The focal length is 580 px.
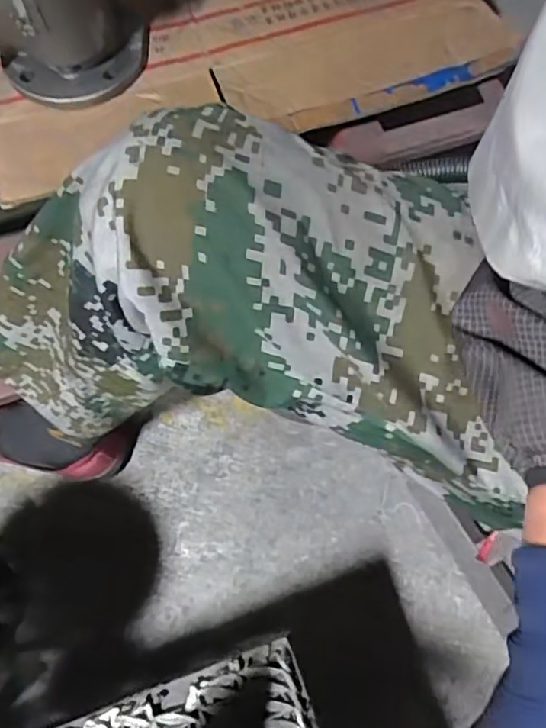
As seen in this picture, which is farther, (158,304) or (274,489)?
(274,489)

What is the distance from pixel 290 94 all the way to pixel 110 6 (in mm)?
241

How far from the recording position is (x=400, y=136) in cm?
65.9

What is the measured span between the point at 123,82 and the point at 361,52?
11.96 inches

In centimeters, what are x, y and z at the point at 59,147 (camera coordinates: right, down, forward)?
(-24.2, -24.6, 63.7)

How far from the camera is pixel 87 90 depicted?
674 millimetres

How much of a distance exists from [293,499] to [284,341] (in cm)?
37.5

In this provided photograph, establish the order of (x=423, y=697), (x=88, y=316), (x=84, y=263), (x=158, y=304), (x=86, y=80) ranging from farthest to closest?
1. (x=86, y=80)
2. (x=423, y=697)
3. (x=88, y=316)
4. (x=84, y=263)
5. (x=158, y=304)

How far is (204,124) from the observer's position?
293 mm

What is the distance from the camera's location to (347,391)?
34.4 cm

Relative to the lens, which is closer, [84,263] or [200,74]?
[84,263]

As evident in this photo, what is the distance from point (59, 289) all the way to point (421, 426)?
0.27 m

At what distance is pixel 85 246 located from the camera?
328 millimetres

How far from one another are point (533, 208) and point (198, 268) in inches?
6.33

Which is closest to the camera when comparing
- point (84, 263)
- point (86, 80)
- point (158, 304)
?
point (158, 304)

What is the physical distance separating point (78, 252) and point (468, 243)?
0.22m

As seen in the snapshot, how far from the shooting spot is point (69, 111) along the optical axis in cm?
65.2

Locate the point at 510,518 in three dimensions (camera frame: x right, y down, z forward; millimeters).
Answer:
(155, 99, 387)

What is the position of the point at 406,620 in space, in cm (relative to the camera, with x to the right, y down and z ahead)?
(13.8, 26.2, 62.3)

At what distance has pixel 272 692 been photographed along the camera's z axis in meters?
0.41

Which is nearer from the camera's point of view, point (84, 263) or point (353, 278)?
point (353, 278)

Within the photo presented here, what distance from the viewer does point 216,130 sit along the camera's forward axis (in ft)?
0.97

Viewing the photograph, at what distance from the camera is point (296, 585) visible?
2.069ft
